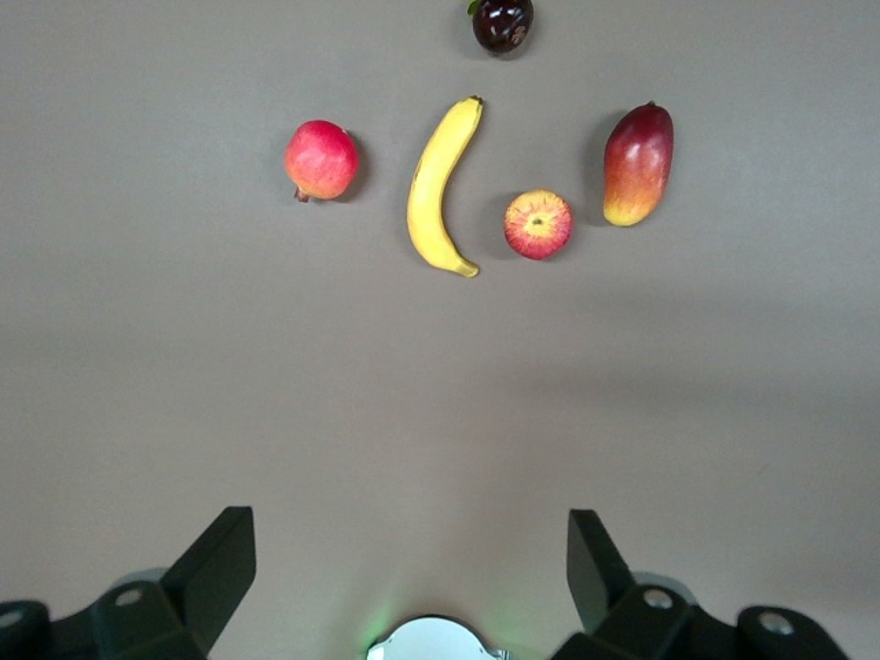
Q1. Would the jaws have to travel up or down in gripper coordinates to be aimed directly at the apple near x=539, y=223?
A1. up

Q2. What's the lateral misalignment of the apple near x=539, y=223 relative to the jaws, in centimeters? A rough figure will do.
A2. right by 11 centimeters

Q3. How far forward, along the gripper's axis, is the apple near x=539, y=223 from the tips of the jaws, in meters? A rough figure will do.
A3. ~0.40 meters

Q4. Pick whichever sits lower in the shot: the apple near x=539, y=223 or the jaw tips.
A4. the jaw tips

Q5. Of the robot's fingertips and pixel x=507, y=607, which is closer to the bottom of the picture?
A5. pixel x=507, y=607

